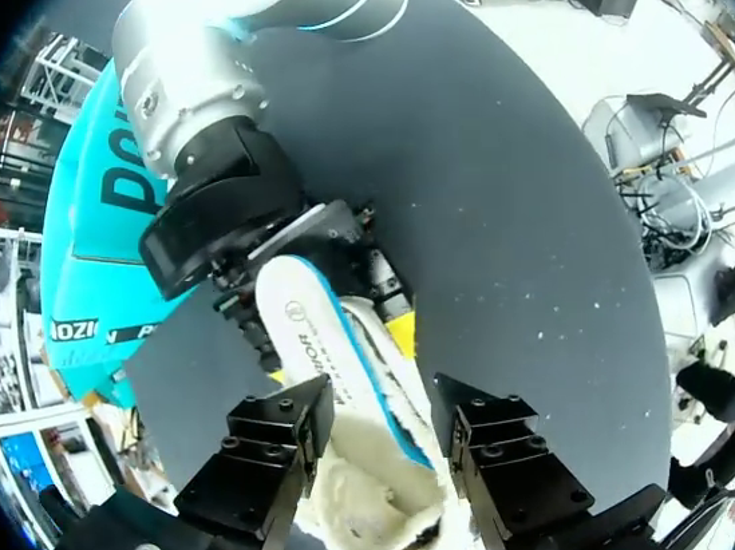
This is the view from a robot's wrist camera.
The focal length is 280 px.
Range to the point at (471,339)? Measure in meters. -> The camera is 0.183m from the point at (471,339).
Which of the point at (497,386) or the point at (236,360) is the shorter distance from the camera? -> The point at (497,386) is closest.
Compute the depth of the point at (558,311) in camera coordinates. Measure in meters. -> It's about 0.166m away.
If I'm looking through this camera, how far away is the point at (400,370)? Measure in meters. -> The point at (400,370) sits about 0.152m away.
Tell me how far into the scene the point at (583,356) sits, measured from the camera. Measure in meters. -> It's roughly 0.157m from the lens.
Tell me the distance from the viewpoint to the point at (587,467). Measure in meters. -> Its depth is about 0.142m.
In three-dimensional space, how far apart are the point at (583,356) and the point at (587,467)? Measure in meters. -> 0.110m
